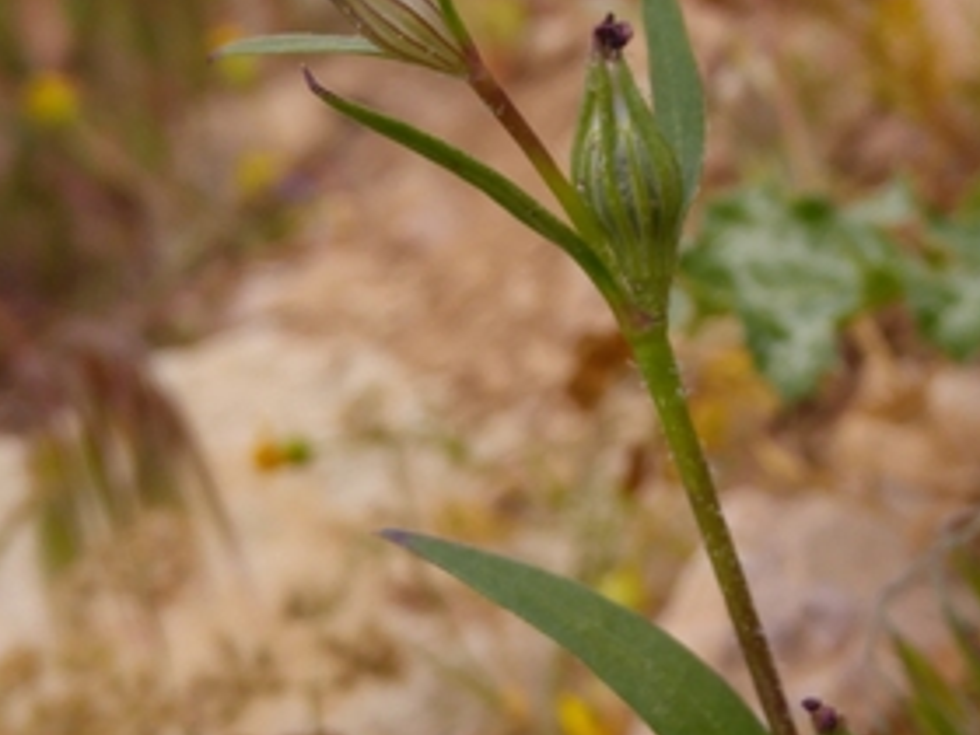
**Estimate the actual length of the flower bud seen at [624, 173]. (Unit: cm)**
2.1 cm, roughly.

**What's the actual width across the flower bud seen at [624, 173]? (Unit: cm)**
I'd say 0.8 cm.

**So how far away from us is the flower bud seen at [624, 173] in this picture? (Unit: cm)**
Around 21.6 cm.

